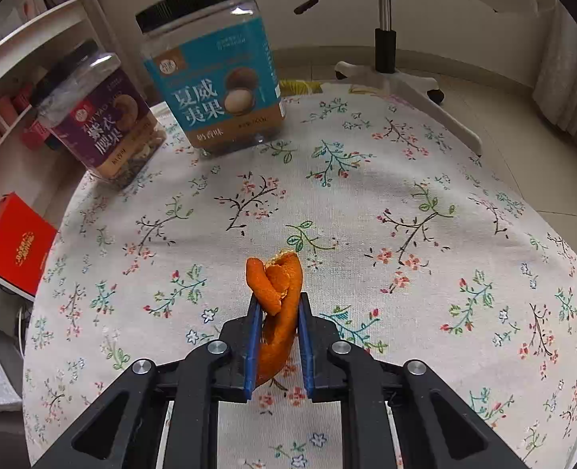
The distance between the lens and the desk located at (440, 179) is 0.17 m.
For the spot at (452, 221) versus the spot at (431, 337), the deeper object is the spot at (452, 221).
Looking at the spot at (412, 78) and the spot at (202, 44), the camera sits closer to the spot at (202, 44).
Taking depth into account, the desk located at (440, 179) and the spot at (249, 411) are 0.22 m apart.
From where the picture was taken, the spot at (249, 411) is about 0.12 m away.
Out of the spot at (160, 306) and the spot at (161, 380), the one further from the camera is the spot at (160, 306).
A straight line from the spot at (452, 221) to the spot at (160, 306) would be 0.22 m long.
